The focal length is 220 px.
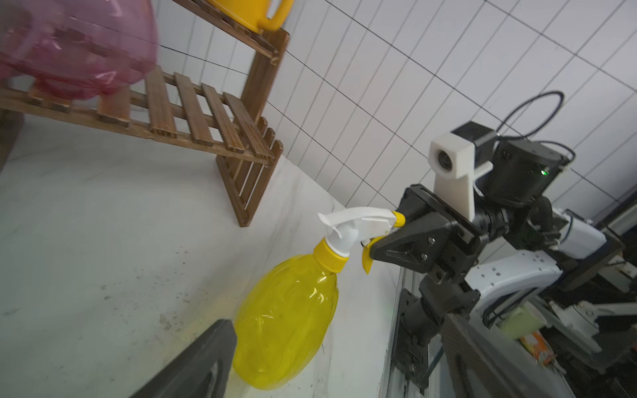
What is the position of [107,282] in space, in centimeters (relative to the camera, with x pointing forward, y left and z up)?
(24.2, 24.0, -8.4)

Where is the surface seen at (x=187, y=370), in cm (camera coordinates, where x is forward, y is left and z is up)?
(7.1, 4.5, -5.1)

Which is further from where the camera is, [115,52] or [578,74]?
[578,74]

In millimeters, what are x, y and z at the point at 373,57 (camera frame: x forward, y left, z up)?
(629, -127, 374)

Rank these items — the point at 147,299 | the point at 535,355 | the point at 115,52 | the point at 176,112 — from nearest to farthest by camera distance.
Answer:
the point at 115,52
the point at 147,299
the point at 176,112
the point at 535,355

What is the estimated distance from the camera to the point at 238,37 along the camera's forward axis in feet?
1.024

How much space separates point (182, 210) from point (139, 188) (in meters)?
0.068

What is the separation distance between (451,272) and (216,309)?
0.921 ft

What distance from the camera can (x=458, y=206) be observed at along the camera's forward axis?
0.758 feet

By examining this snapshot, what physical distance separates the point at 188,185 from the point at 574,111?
2.705ft

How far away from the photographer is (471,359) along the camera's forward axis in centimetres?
7.0

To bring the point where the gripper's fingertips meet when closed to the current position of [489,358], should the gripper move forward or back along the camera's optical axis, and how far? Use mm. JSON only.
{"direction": "back", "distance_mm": 31}

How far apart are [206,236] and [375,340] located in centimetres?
32.7

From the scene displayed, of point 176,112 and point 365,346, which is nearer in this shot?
point 176,112

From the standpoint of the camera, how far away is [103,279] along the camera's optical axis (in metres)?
0.242

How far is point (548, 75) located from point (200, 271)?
0.780 metres

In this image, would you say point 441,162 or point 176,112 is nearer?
point 441,162

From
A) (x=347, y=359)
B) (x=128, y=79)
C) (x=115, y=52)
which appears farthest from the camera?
(x=347, y=359)

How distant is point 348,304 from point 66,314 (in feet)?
1.182

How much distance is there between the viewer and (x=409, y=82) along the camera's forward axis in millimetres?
610

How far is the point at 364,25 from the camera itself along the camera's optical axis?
61.6cm

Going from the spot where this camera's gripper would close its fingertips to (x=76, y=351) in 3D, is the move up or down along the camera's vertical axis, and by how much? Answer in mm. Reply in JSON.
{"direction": "down", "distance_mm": 74}

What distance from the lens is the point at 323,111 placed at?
722 mm

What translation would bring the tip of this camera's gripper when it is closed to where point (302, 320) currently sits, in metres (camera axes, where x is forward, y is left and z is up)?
(0.095, 0.022, -0.046)

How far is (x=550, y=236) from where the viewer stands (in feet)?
0.897

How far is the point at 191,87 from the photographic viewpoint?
1.169 ft

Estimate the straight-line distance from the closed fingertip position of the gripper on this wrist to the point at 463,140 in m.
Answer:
0.183
